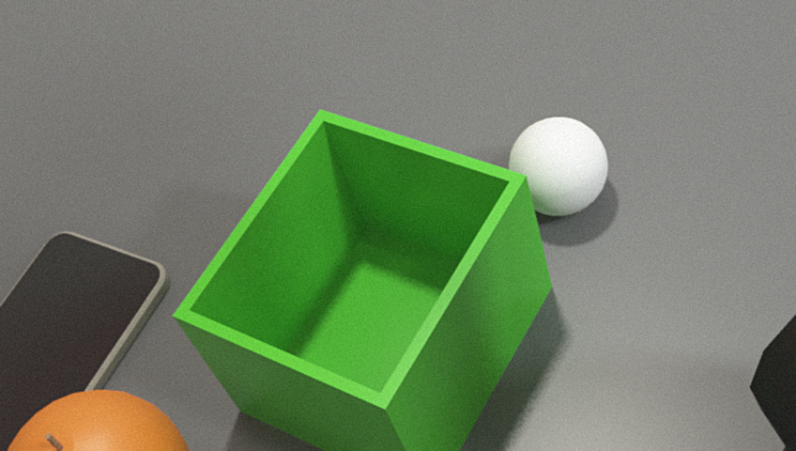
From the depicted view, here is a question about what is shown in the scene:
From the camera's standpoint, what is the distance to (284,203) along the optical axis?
0.511 m

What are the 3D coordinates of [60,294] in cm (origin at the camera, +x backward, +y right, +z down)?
(-58.8, -15.7, 3.2)

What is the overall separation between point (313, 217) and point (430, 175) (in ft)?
0.191

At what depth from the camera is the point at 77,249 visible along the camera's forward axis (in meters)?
0.601

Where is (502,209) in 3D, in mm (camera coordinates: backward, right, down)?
(-471, 39, -6)

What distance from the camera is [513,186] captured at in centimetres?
47.6

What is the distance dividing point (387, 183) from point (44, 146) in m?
0.221

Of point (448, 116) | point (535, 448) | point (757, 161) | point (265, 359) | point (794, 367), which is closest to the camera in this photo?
point (794, 367)

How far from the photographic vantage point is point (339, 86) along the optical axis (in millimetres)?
636

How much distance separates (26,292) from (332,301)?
15.0 centimetres

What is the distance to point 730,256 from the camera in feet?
1.737

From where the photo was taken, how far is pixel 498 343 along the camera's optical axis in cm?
50.7

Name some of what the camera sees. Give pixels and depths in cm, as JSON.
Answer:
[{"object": "ball", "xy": [560, 164], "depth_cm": 52.8}]

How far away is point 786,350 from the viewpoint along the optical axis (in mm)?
370

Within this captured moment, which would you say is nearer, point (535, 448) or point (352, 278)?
point (535, 448)

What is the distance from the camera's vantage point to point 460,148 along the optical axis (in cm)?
59.5

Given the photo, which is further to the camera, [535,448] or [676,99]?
[676,99]

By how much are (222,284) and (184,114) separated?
0.598ft
